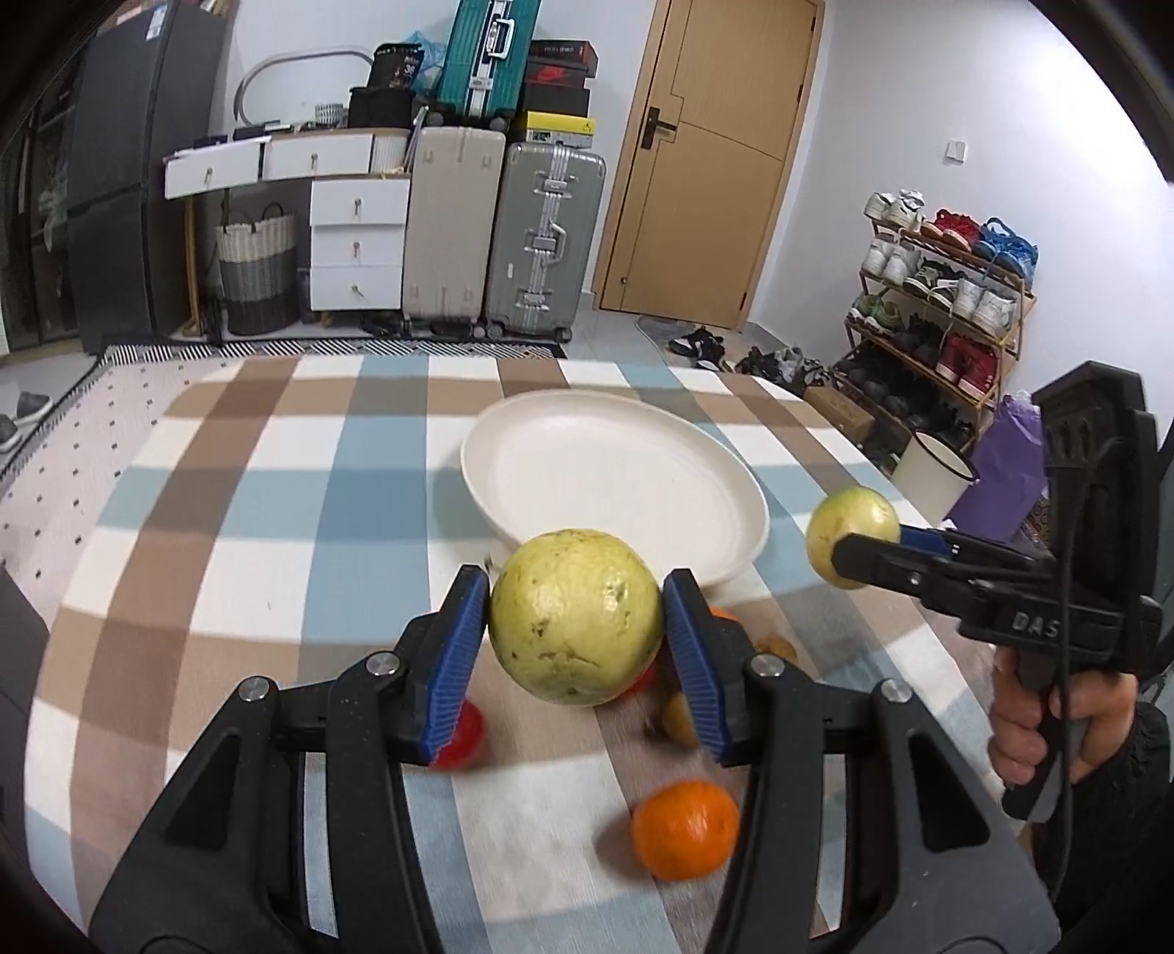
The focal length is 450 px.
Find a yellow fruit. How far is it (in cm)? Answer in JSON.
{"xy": [862, 511], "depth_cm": 16.9}
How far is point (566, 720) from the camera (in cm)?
21.3
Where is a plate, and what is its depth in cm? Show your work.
Pixel: (548, 461)
Endpoints: (461, 448), (768, 517)
Apparent span = sqrt((768 - 461)^2 + (517 - 448)^2) = 315 px
Physical span ≈ 24.2 cm
Distance = focal length * physical span / apparent span = 450 * 24.2 / 315 = 34.6 cm
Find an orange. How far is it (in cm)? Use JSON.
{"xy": [687, 829], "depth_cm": 13.9}
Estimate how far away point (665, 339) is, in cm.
238.6
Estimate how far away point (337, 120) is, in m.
1.425
